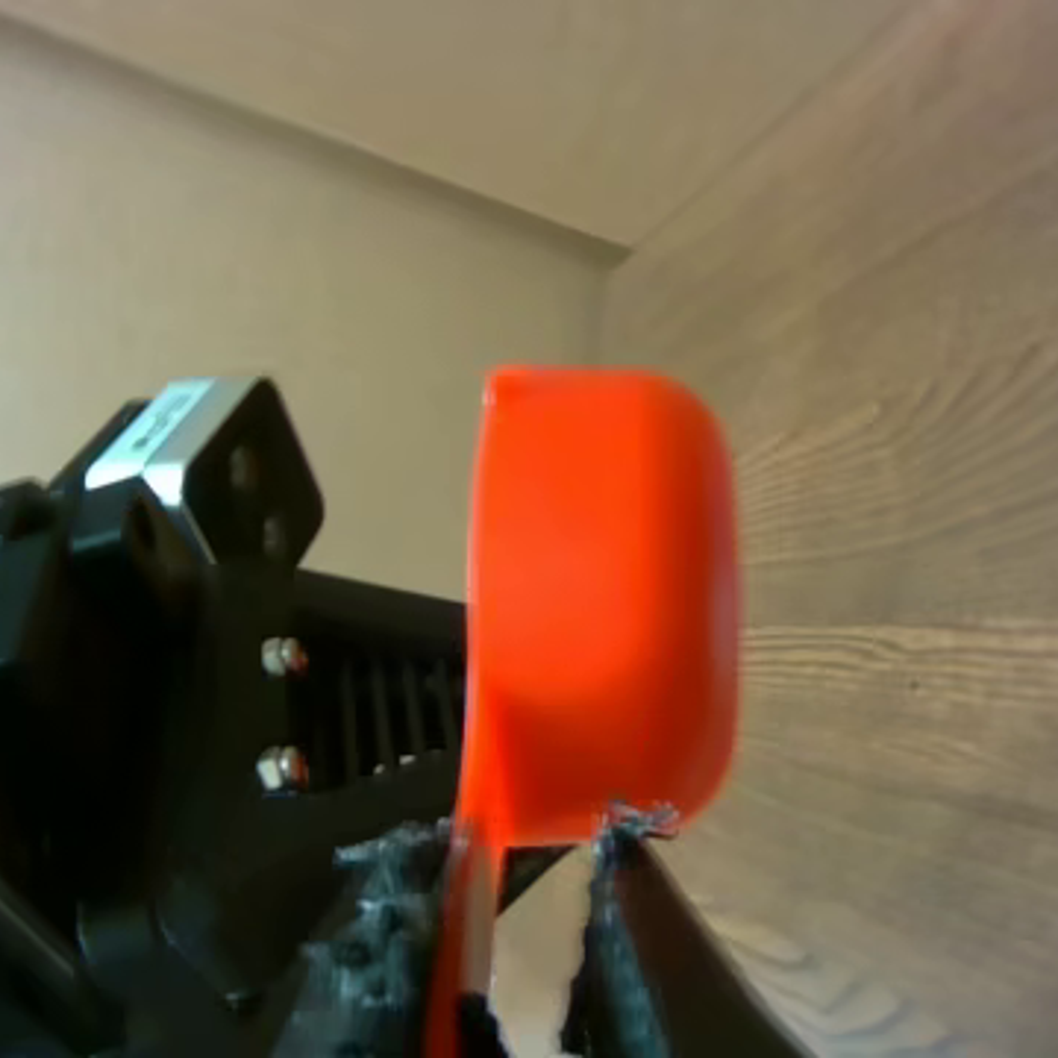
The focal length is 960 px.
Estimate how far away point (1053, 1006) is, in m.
0.335
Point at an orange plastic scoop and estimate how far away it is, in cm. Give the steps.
Location: (606, 571)
Opposite edges: (469, 708), (733, 731)
Size in the image = sqrt((733 - 469)^2 + (731 - 708)^2) = 265 px
Physical size ≈ 2.9 cm
Depth = focal length * physical size / size in the image = 960 * 2.9 / 265 = 10.5 cm
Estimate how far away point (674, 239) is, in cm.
82.1
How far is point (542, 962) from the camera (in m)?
0.767
